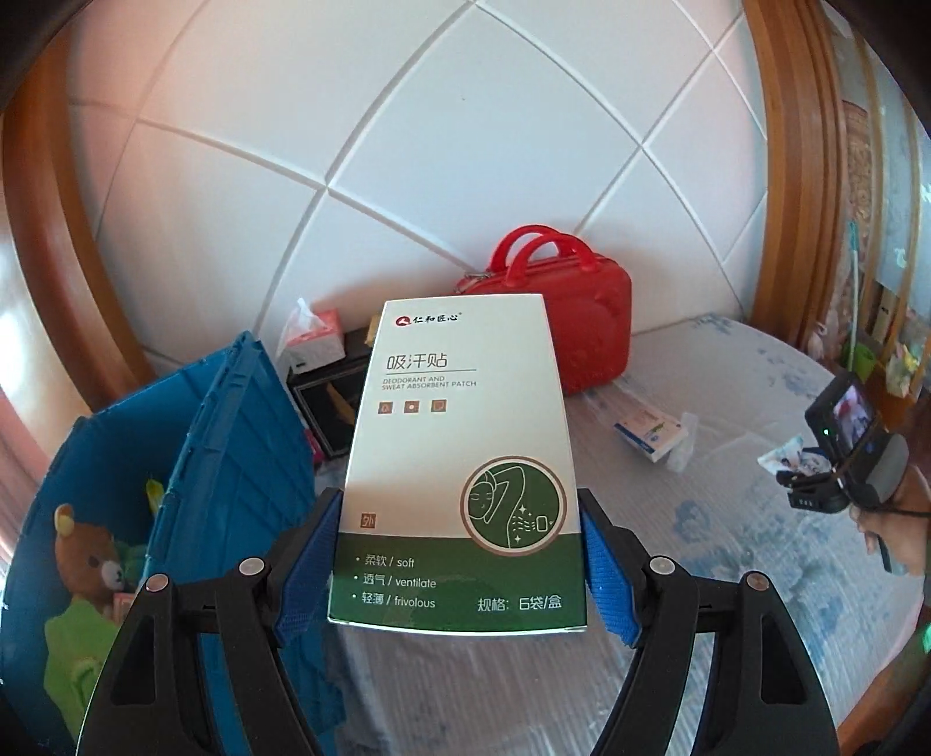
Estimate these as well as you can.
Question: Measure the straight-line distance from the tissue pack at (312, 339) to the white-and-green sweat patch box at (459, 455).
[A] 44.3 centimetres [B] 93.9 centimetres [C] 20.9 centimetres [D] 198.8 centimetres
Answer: [A]

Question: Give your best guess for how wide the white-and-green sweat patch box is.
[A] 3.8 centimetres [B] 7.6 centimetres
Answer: [B]

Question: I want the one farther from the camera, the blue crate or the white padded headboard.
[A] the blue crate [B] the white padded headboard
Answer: [B]

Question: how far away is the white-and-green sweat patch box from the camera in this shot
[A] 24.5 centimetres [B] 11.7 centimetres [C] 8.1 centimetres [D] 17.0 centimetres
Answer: [B]

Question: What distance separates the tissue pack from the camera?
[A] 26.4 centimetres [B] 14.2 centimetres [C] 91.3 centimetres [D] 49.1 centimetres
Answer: [D]

